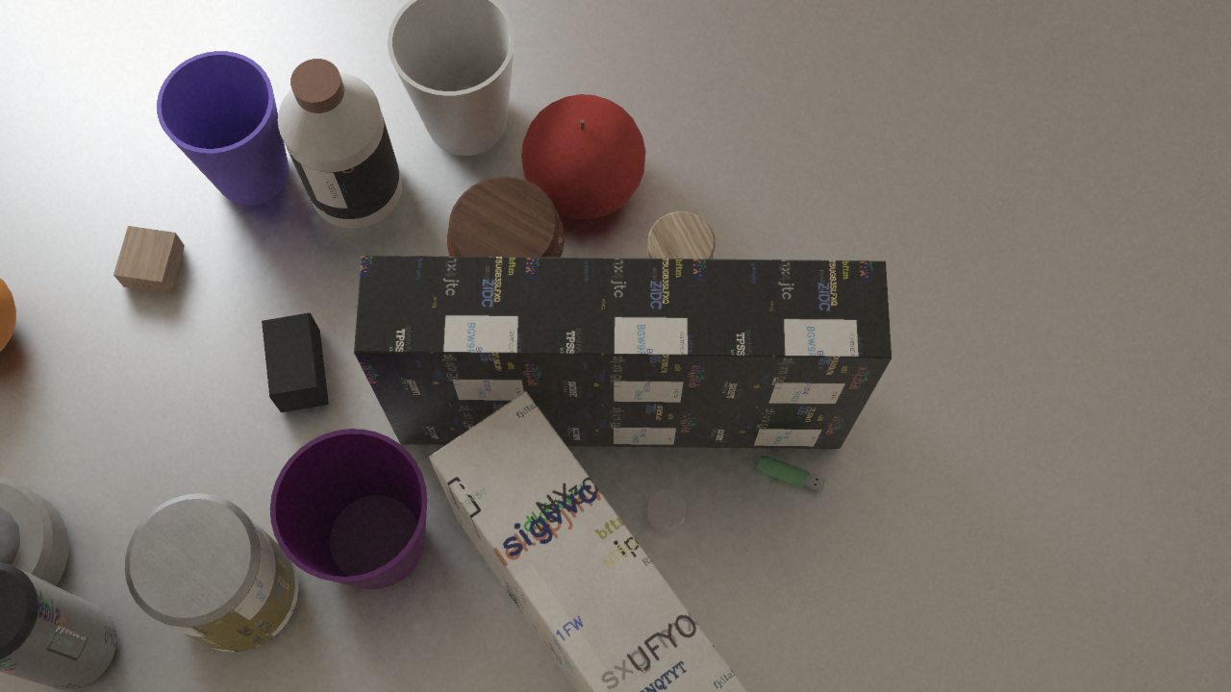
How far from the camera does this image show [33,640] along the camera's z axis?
73.9cm

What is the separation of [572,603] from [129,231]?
0.424 meters

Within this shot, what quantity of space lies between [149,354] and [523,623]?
0.306 m

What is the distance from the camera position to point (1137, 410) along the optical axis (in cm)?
91.2

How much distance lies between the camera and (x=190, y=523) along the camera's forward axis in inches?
30.38

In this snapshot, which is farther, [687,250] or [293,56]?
[293,56]

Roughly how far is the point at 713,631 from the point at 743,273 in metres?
0.242

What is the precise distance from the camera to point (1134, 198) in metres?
0.964

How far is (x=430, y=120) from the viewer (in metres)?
0.925

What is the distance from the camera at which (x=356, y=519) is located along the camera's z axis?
2.889ft

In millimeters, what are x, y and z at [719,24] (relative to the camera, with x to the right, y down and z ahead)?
(75, -232, 1010)

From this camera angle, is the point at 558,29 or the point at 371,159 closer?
the point at 371,159

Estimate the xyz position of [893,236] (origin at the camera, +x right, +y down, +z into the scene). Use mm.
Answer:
(190, -74, 953)

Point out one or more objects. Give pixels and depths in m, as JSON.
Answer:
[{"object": "cup", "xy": [456, 62], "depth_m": 0.964}, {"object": "bottle", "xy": [339, 145], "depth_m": 0.857}]

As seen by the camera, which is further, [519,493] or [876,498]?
[876,498]

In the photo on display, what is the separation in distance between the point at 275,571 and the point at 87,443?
0.610 ft

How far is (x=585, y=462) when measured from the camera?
89.8 cm

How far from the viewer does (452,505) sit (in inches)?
32.42
